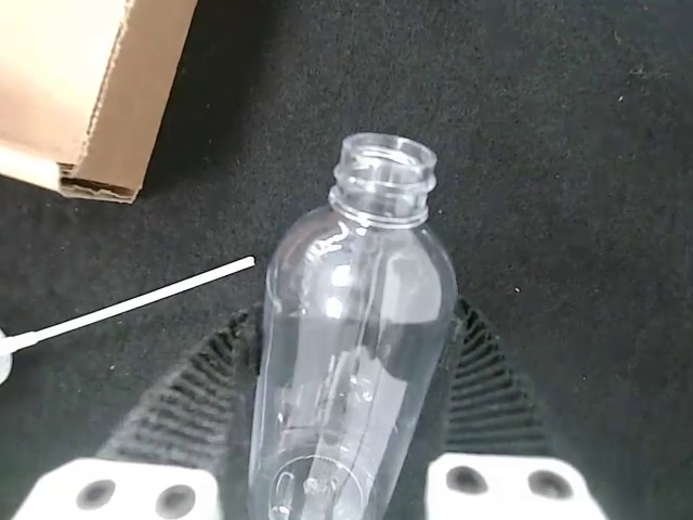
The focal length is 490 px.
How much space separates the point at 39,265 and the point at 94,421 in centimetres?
5.9

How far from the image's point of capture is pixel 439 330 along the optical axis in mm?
119

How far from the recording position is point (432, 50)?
0.177m

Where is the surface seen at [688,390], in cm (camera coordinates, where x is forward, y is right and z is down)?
(18.5, 13.1, 5.1)

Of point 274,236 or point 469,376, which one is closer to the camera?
point 469,376

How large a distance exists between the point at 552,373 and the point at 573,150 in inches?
3.24

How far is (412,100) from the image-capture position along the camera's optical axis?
177 mm

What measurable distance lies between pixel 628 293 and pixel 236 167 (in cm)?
15.1

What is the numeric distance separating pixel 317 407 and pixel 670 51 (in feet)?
0.586

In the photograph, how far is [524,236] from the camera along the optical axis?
0.593 ft

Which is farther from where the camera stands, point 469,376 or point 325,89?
point 325,89

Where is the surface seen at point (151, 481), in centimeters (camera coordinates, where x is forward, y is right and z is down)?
(7.5, -2.9, 3.5)

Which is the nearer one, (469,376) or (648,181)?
(469,376)

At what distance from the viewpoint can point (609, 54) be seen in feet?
0.587

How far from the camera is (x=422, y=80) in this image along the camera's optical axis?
0.177 m

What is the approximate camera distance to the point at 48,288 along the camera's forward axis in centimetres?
17.6

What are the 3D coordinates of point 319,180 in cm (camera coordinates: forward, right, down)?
(17.8, -0.8, -2.7)

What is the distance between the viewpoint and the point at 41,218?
17.5cm

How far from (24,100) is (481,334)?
6.76 inches

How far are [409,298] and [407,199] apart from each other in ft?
0.076

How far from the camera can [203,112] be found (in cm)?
17.5
